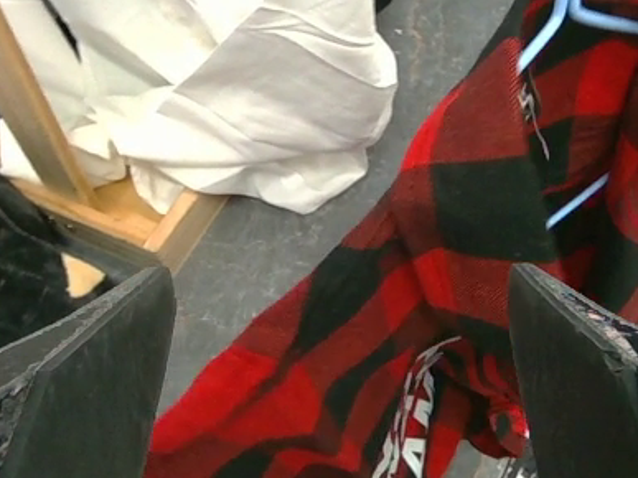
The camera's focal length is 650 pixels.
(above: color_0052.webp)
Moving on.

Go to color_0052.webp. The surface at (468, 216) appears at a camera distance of 7.4in.
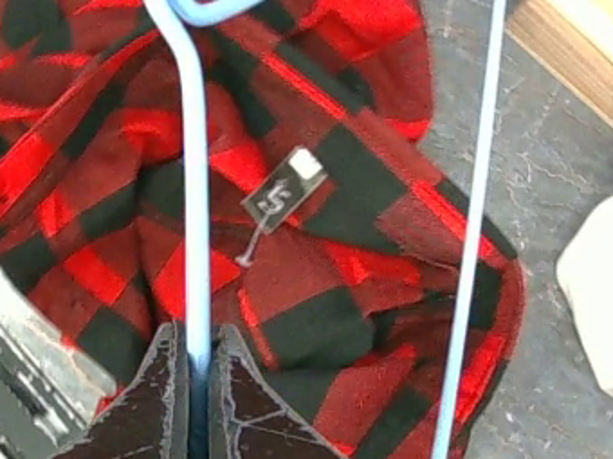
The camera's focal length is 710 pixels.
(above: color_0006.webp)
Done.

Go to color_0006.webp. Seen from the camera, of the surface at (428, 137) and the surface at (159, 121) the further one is the surface at (428, 137).
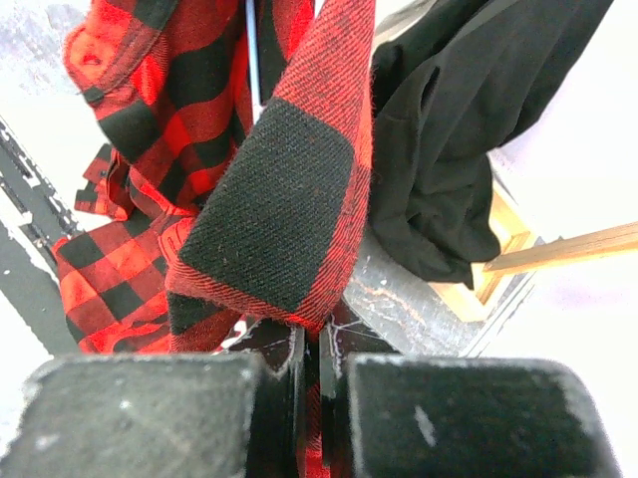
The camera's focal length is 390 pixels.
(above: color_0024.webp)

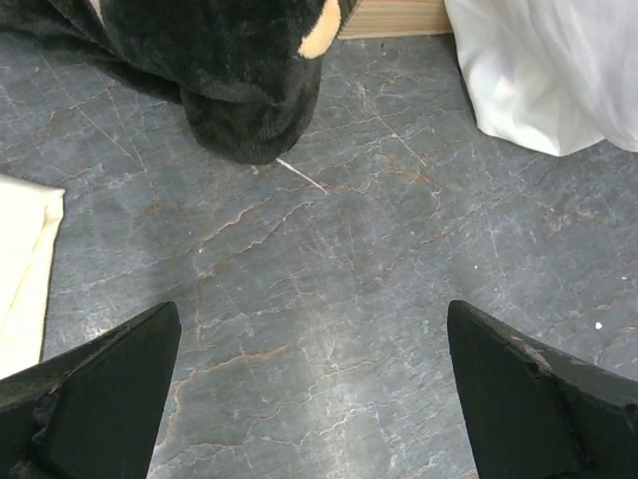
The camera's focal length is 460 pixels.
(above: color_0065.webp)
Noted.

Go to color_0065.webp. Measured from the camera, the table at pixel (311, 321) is 13.1in away.
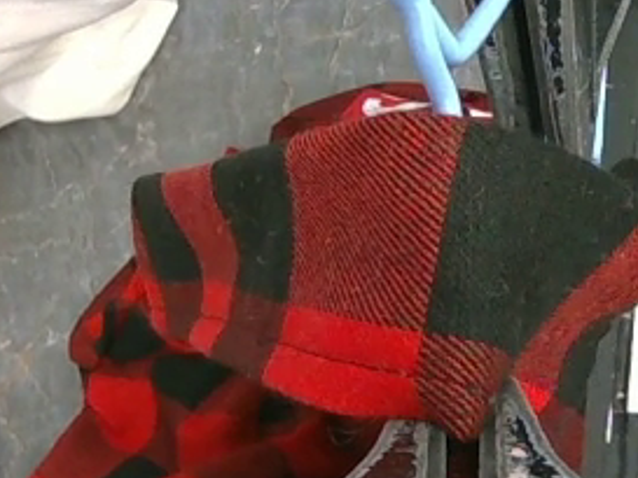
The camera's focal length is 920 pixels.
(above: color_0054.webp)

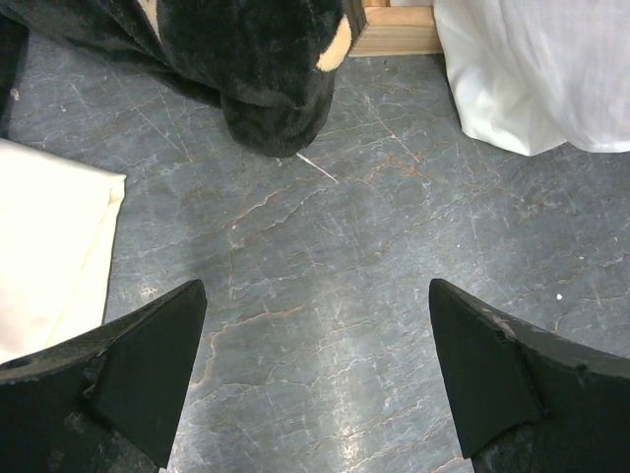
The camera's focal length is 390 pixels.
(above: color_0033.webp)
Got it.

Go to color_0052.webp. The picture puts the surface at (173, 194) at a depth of 24.1in.
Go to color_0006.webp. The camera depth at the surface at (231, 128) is 11.0in.
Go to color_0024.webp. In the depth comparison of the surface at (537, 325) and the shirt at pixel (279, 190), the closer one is the shirt at pixel (279, 190).
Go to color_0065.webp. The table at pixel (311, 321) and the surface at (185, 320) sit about 3.4in from each other.
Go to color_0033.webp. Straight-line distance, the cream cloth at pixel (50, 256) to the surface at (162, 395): 9.2in.
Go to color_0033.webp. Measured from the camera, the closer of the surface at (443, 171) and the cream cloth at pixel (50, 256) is the cream cloth at pixel (50, 256).
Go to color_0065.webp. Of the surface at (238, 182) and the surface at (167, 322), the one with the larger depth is the surface at (238, 182).
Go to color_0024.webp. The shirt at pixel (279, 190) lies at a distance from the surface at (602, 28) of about 28.7in.
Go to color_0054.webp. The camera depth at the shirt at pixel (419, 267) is 4.6in.
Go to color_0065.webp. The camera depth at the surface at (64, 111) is 11.9in.
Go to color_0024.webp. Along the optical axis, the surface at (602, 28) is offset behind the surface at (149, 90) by 15.6in.
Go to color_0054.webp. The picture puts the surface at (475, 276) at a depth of 4.5in.
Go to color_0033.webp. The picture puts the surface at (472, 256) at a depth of 15.2in.
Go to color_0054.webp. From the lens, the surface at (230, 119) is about 22.0in away.
